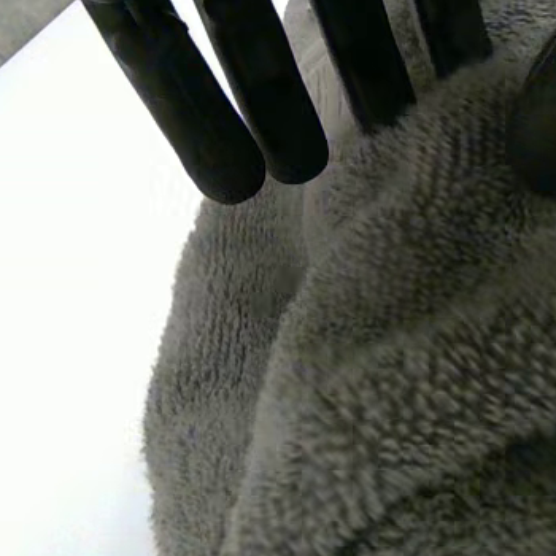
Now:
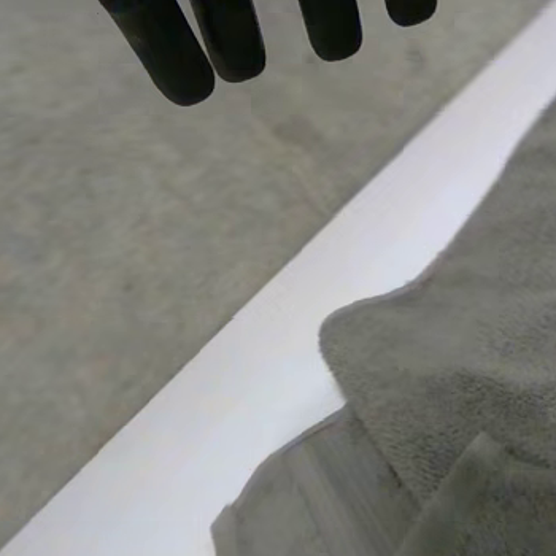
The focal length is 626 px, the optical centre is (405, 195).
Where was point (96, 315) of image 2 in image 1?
out of view
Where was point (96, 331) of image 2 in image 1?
out of view
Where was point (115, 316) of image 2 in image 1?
out of view
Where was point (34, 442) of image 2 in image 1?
out of view
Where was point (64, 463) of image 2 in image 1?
out of view
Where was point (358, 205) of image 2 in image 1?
[32, 51]
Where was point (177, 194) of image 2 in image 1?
out of view
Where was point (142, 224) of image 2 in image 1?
out of view
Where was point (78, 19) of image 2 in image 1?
out of view
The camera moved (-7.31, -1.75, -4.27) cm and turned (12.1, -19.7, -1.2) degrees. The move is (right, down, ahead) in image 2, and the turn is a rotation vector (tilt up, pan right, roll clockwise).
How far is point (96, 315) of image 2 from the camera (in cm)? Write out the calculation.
Match in image 1: out of view, so can't triangulate
Depth by eye ≈ 60.9 cm
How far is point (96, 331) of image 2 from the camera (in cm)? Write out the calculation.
Match in image 1: out of view, so can't triangulate
Depth by eye ≈ 61.0 cm
